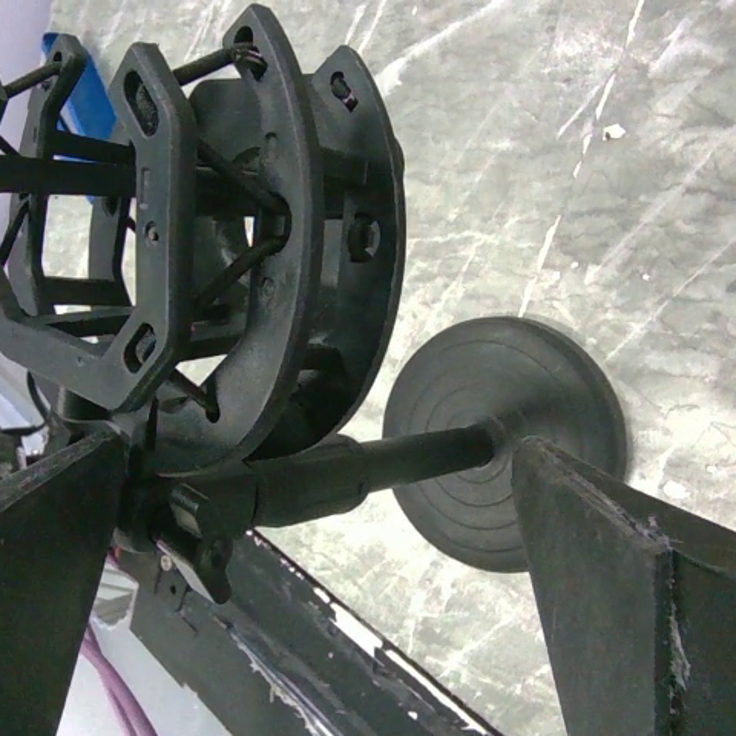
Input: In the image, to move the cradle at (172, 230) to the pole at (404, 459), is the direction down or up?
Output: Down.
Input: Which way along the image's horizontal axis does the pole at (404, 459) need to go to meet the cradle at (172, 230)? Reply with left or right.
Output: Left.
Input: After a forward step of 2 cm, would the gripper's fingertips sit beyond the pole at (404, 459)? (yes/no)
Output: No.
